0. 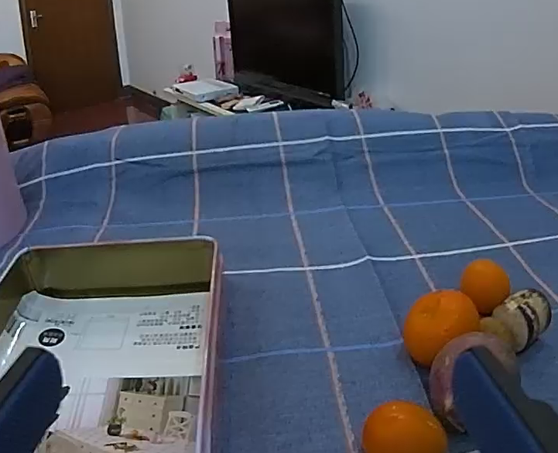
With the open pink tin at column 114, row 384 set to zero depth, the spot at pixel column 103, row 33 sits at three hundred sixty-seven centimetres.
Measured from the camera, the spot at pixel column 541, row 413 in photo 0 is eight centimetres away.
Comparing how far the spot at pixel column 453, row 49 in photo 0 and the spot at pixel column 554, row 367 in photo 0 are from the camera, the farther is the spot at pixel column 453, row 49 in photo 0.
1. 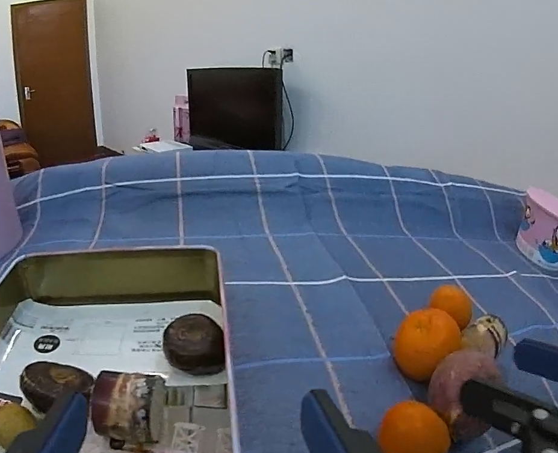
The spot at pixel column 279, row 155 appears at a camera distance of forty-six centimetres.
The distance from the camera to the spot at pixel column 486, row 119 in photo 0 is fifty-one centimetres.
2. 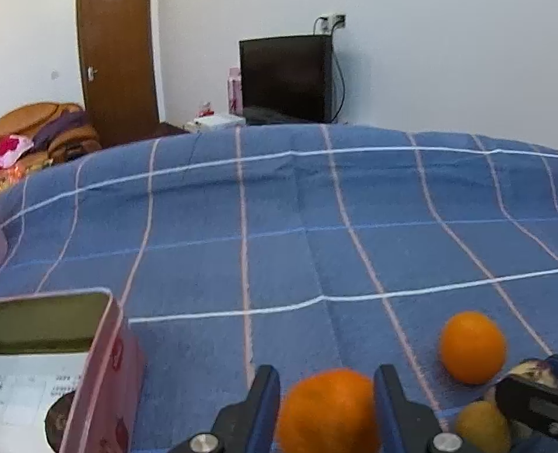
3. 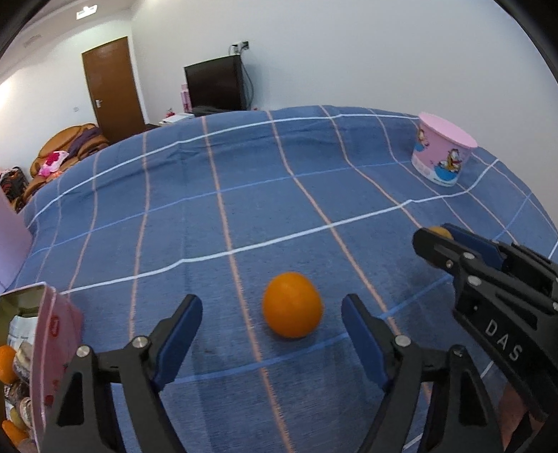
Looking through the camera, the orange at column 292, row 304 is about eleven centimetres away.
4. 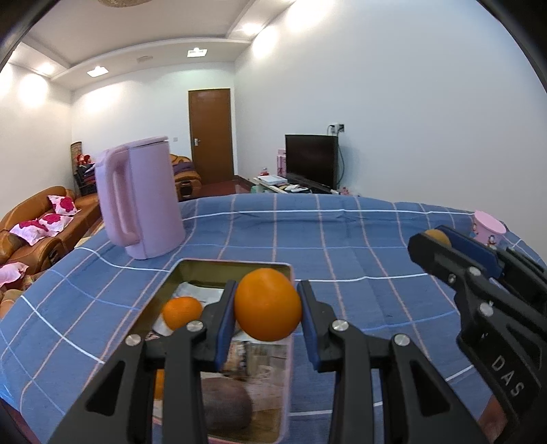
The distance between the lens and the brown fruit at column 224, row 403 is ten centimetres.
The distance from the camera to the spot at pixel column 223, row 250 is thirty-six centimetres.
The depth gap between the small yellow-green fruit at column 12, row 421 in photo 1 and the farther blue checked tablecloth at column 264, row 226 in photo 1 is twenty-eight centimetres.
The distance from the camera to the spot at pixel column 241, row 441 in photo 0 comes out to twenty-two centimetres.
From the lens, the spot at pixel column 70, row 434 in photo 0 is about twenty-two centimetres away.
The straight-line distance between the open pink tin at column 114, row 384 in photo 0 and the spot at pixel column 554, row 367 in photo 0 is twenty-seven centimetres.
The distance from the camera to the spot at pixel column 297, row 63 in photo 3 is one hundred centimetres.
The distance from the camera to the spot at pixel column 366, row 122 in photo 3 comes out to twenty-nine centimetres.
